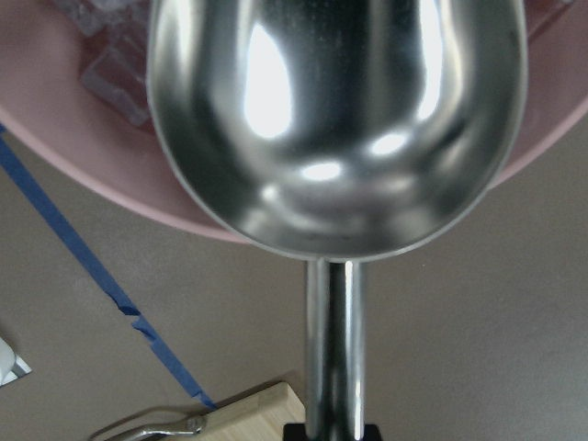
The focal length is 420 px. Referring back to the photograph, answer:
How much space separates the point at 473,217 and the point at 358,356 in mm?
154

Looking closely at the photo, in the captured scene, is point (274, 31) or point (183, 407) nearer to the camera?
point (274, 31)

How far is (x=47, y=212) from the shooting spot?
8.87 inches

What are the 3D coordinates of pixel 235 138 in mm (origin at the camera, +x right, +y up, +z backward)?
(-18, 24, -125)

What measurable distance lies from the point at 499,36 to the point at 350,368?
0.101 metres

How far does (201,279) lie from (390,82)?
0.165 metres

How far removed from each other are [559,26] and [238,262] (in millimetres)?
181

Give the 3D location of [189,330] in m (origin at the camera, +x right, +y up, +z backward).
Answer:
(-0.065, -0.068, -0.260)

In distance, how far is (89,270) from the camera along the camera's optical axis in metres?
0.241

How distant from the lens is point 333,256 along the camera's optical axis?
111 millimetres

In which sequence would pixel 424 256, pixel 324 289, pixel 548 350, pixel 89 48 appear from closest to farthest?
pixel 324 289
pixel 89 48
pixel 424 256
pixel 548 350

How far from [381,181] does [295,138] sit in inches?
1.13

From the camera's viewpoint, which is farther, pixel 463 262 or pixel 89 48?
pixel 463 262

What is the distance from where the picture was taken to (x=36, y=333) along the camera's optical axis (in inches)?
10.09

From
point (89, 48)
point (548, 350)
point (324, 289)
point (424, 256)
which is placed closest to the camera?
point (324, 289)

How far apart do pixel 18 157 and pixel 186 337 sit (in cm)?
13.6

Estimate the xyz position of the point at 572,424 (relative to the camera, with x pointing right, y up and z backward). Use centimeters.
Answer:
(20.5, -15.2, -31.2)

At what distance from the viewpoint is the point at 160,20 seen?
12.1 centimetres

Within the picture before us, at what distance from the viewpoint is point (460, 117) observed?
0.126 m

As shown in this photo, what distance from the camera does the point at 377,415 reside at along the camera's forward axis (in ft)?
0.978

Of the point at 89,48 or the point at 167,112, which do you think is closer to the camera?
the point at 167,112

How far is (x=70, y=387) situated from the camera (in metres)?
0.274

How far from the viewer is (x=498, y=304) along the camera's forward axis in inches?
10.39
